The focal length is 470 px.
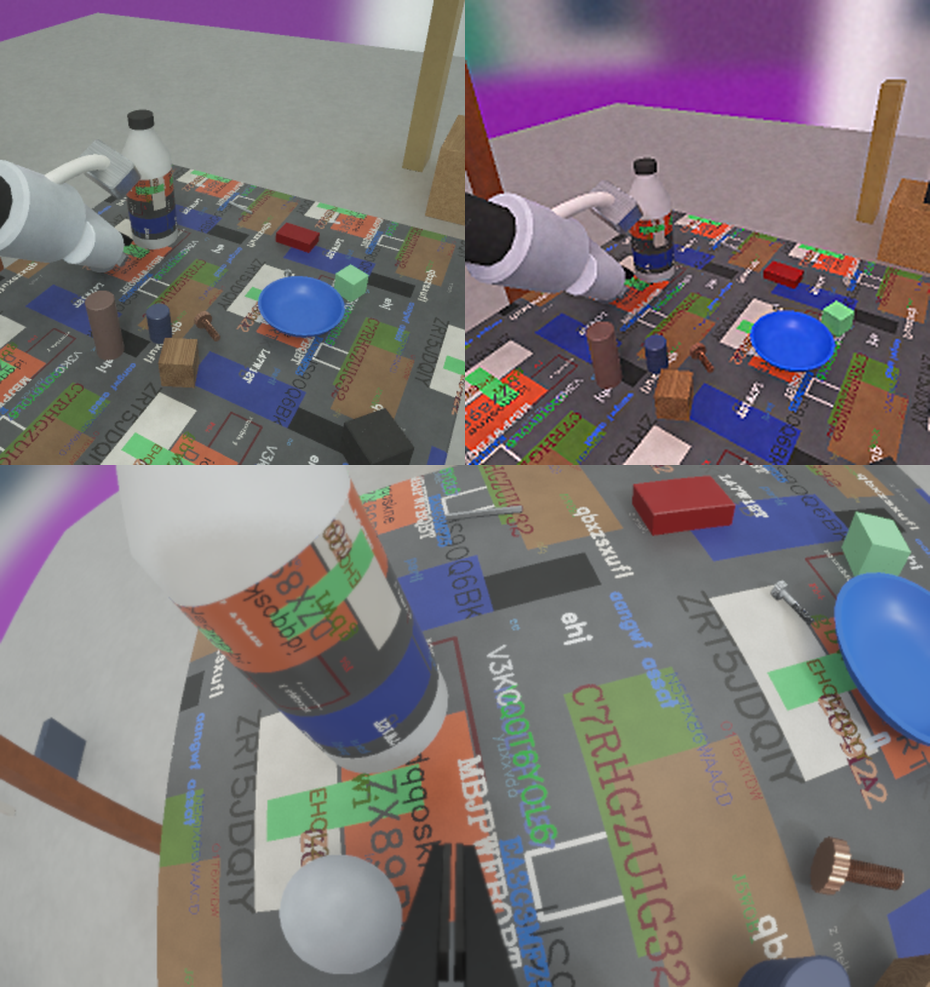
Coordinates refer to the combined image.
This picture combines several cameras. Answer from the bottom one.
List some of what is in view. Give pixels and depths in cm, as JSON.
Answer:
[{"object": "ball", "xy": [340, 913], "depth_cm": 12.3}, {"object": "bowl", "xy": [888, 648], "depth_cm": 15.2}, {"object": "bolt", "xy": [839, 866], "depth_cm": 11.1}, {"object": "bottle", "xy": [292, 599], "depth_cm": 10.6}, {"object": "block", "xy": [682, 505], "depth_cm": 20.4}, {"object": "cube", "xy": [875, 546], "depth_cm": 15.6}]

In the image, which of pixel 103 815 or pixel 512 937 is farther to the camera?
pixel 103 815

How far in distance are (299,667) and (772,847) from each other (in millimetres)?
164

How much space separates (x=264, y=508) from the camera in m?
0.086

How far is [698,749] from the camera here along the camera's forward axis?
160mm

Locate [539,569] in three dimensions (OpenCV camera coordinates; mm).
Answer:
(37, -77, 221)

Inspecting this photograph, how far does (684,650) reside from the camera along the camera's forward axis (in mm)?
182

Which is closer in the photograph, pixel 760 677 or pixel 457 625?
pixel 760 677

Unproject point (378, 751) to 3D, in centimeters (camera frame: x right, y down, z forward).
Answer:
(-3.2, 0.9, 17.2)

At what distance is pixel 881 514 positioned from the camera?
7.63 inches

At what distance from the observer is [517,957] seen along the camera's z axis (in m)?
0.141

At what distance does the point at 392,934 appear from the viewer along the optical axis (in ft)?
0.437

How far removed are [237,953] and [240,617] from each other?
0.137 m

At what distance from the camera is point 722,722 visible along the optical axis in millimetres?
163

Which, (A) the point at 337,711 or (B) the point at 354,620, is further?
(A) the point at 337,711

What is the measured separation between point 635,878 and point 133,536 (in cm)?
17.6

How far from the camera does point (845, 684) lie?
155 mm

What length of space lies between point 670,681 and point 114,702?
7.745 feet
